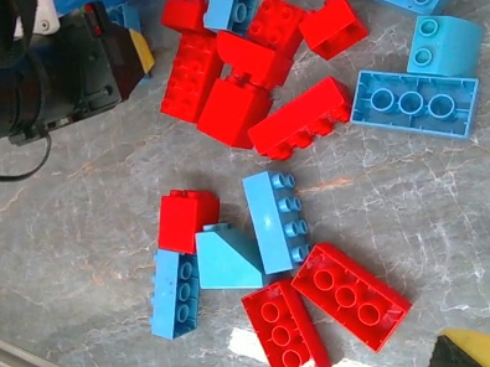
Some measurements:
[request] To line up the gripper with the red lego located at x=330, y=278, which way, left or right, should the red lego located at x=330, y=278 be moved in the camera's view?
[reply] Left
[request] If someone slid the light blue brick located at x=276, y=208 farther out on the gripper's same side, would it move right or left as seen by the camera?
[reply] Right
